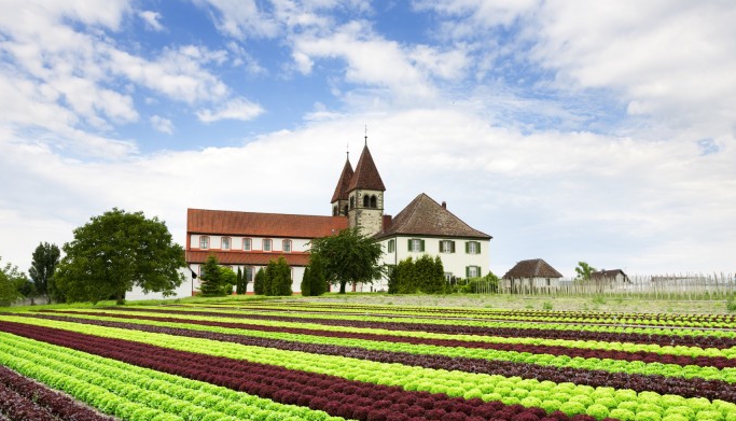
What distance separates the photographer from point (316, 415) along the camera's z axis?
772cm

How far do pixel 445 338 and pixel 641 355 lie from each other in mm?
5076

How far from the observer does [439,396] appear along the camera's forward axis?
849cm

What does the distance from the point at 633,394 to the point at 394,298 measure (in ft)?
110

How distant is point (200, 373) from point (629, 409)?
7.04 meters

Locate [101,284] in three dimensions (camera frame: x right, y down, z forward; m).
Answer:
(-18.71, 5.24, 43.54)

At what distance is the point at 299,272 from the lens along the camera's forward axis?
66.1m

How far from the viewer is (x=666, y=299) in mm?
34260

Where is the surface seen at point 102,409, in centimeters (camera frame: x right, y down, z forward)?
(-385, 290, 896)

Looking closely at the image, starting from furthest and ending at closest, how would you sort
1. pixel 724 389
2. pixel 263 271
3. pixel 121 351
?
pixel 263 271 → pixel 121 351 → pixel 724 389

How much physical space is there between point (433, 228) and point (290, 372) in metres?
50.8

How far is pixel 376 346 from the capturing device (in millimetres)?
14481

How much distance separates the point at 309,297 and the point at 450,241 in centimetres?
1887

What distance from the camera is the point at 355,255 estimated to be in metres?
55.0

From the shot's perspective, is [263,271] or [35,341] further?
[263,271]

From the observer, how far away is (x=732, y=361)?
1113 centimetres

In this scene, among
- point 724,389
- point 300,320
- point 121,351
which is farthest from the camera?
point 300,320

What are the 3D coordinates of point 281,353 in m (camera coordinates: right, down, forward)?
(-1.86, 3.09, 13.25)

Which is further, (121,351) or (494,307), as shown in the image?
(494,307)

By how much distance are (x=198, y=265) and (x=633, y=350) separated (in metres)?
54.9

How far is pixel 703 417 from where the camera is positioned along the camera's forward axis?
7194 millimetres

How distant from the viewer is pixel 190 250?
214 feet
